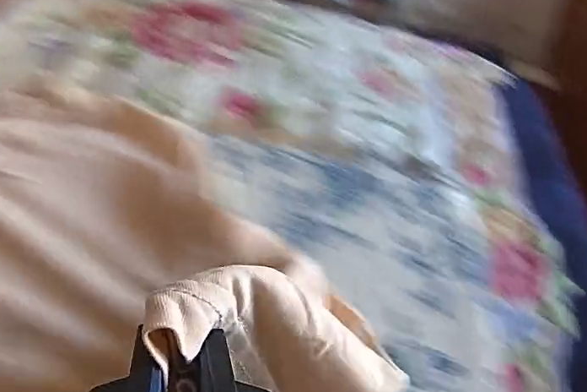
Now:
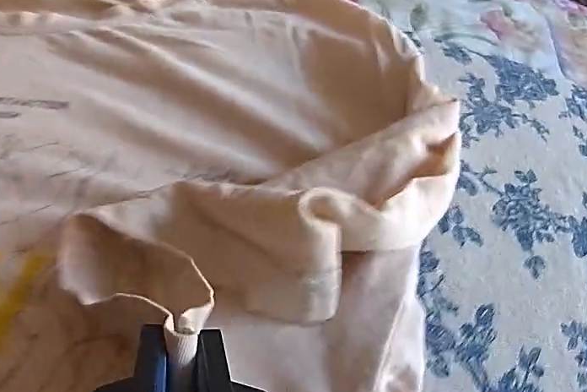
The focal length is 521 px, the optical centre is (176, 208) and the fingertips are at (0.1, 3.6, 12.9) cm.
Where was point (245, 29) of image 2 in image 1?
[65, 154]
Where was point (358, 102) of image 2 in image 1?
[165, 233]
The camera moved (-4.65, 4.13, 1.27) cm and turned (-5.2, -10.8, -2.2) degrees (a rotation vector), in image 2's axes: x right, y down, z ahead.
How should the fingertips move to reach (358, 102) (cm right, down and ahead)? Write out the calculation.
Match in image 1: (165, 233)
Lens distortion: too large to triangulate
Estimated depth ~ 22.9 cm
Right of the camera ~ 8.5 cm
Down from the camera ~ -4.9 cm
From the fingertips = (right, down, depth) - fingertips = (8.5, -4.9, 22.9) - (0.1, 3.6, 12.9) = (8.4, -8.5, 10.0) cm
If I closed now, would that point be between the fingertips? no
